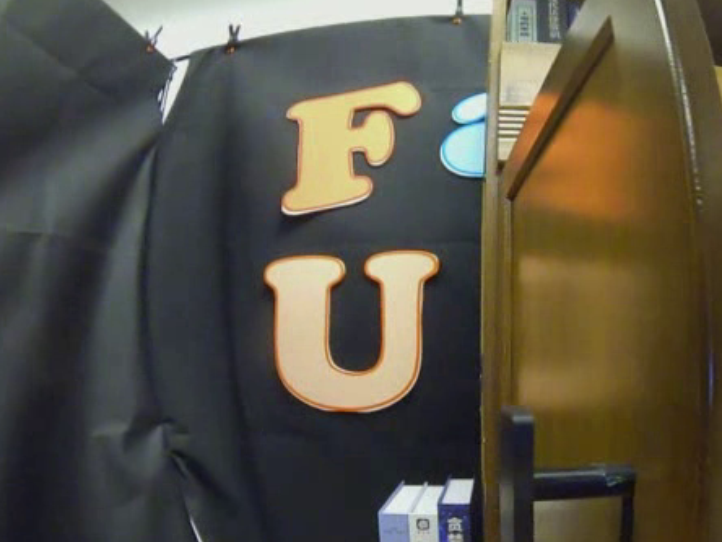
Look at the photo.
**Question:** What's the z-distance of the spot at (454, 417) from the camera in cm? Round it. Don't use digits.
**Answer:** Eighty-two centimetres.

**Question:** The spot at (363, 310) — depth in cm? Round it. Don't use digits.
**Answer:** Eighty-nine centimetres.

**Question:** Distance of the spot at (500, 26) relative to the spot at (363, 310) in cm? Round it. Don't use digits.
**Answer:** Fifty-eight centimetres.

